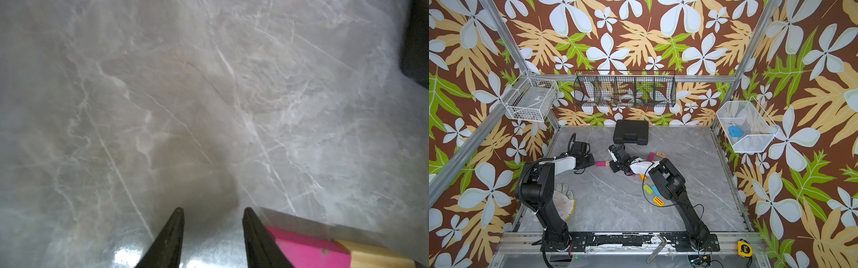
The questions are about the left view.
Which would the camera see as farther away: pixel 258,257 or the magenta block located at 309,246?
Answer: The magenta block located at 309,246.
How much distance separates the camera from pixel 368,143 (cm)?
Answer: Around 12.8 cm.
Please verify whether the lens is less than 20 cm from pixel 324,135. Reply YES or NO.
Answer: YES.
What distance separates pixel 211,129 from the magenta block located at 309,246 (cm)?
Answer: Around 9.9 cm.
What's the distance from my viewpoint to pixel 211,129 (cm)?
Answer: Around 10.5 cm.
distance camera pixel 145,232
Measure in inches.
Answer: Around 3.7 in.
